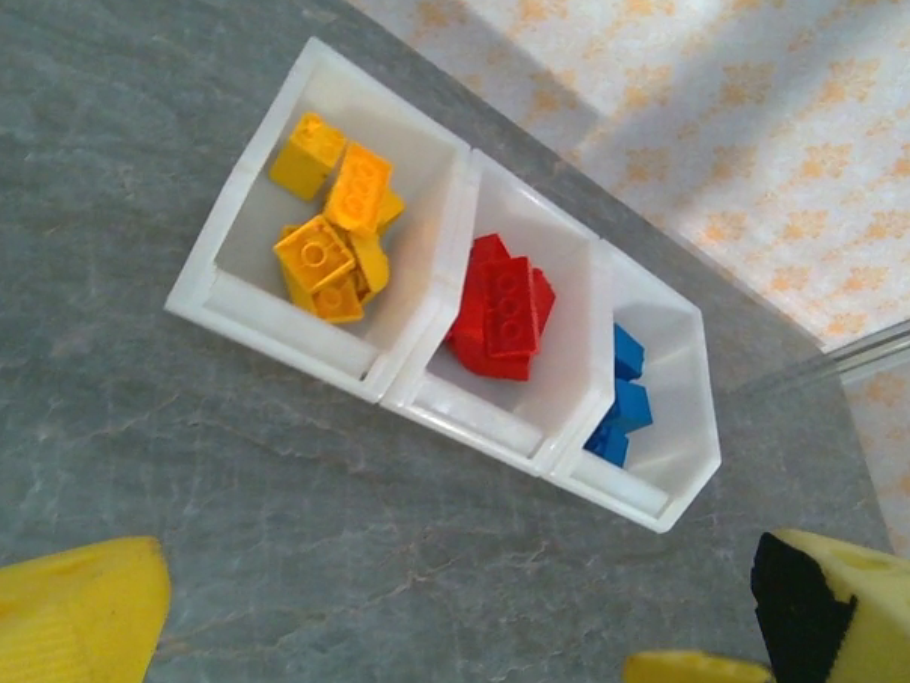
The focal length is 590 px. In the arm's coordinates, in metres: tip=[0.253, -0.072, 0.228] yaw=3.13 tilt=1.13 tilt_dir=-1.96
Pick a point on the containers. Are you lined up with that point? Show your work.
Containers: pixel (277, 324)
Spot straight below the gripper: (144, 652)
Offset right in the picture ≈ 0.019 m
Offset up in the picture ≈ 0.147 m
Picture right, in the arm's axes = (cos(yaw), sin(yaw)) = (cos(3.13), sin(3.13)) = (-1.000, 0.012)
Picture up, in the arm's axes = (-sin(yaw), cos(yaw)) = (-0.012, -1.000)
Move = offset right × picture right + offset up × picture up = 0.019 × (-1.000, 0.012) + 0.147 × (-0.012, -1.000) = (-0.021, -0.147) m
Goal = tip + move = (0.253, -0.072) + (-0.021, -0.147) = (0.232, -0.219) m
Length of the move = √((-0.021)² + (-0.147)²) = 0.148 m
Lined up (within 0.02 m)? 0.148 ≥ 0.02, so no
